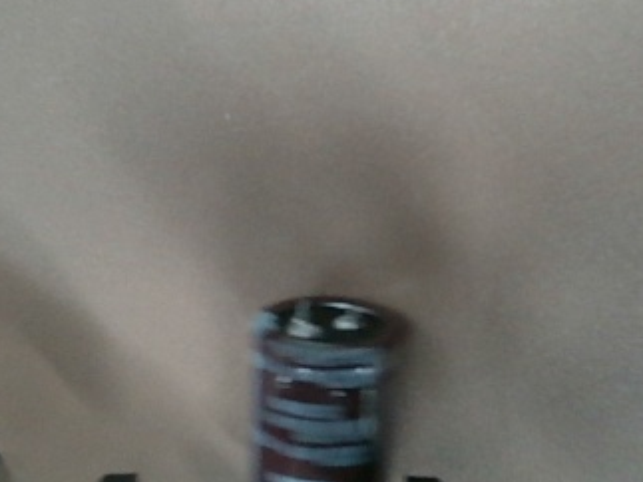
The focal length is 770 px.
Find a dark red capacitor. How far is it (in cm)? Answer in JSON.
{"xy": [321, 427], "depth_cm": 14.8}
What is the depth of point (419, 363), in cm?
16.7
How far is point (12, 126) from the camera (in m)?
0.169
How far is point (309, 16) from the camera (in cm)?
15.1
